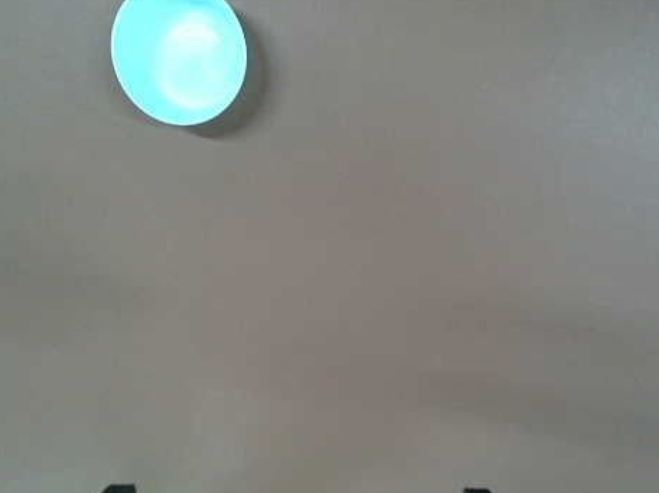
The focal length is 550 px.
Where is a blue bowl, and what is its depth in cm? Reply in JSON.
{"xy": [179, 52], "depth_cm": 51.6}
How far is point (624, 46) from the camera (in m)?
0.503
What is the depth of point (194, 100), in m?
0.528
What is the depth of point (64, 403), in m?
0.644
